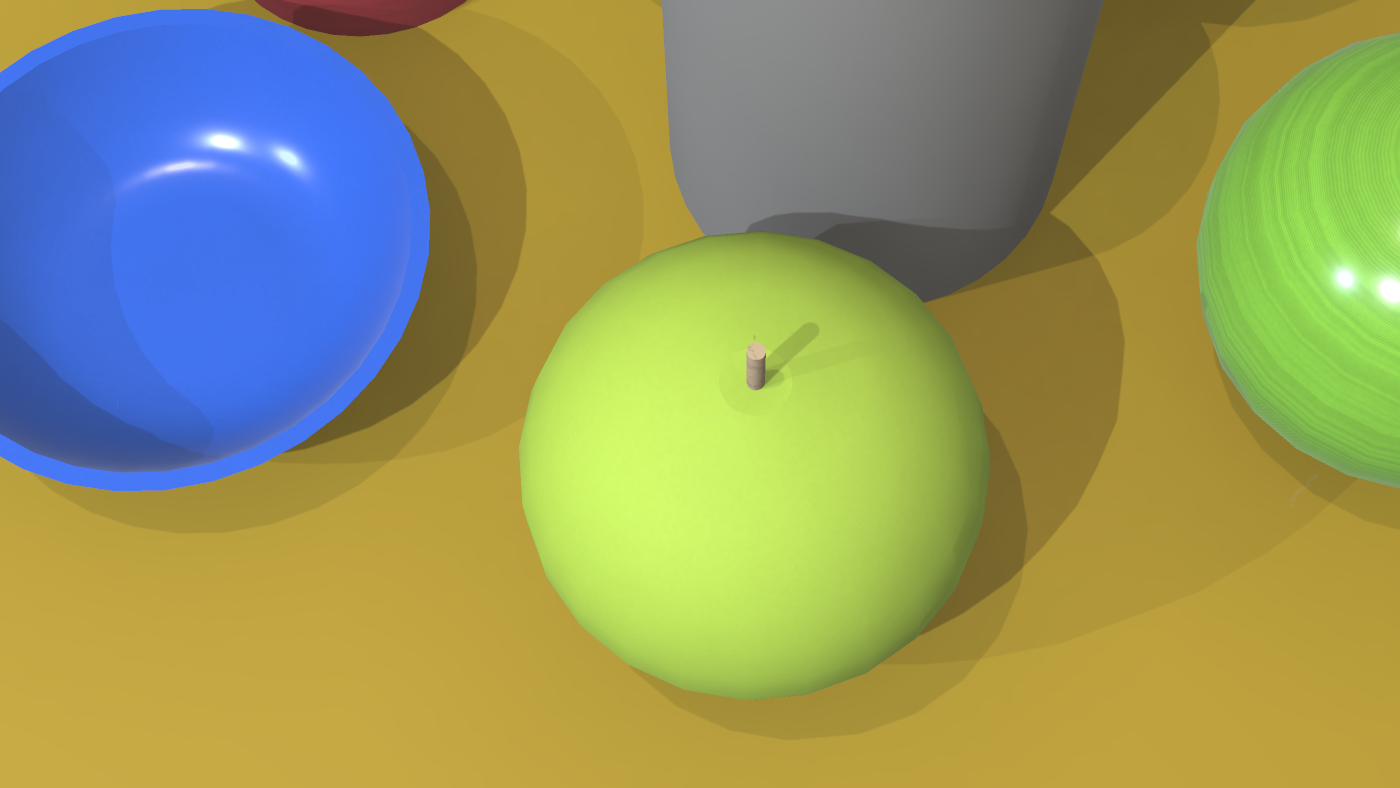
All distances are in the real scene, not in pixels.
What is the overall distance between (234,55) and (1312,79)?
0.174 m

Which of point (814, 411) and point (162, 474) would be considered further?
point (162, 474)

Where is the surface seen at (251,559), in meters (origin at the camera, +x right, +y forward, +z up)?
(-0.072, 0.351, -0.027)

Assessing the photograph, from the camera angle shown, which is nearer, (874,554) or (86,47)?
(874,554)

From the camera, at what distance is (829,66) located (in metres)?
0.297

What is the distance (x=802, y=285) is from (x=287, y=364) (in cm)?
10.0

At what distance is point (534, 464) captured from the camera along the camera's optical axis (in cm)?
30.9

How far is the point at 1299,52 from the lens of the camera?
1.261 ft

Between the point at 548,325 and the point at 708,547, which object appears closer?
the point at 708,547

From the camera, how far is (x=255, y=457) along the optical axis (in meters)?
0.333

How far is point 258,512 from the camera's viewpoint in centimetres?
35.4

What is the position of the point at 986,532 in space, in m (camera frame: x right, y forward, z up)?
(0.046, 0.351, -0.022)

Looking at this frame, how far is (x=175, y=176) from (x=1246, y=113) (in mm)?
184

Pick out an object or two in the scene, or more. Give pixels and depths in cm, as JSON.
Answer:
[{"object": "bowl", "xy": [195, 246], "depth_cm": 36.8}]

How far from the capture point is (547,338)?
0.365 m

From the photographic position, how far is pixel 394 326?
13.44 inches

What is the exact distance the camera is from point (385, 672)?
34.4cm

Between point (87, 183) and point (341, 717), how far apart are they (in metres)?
0.103
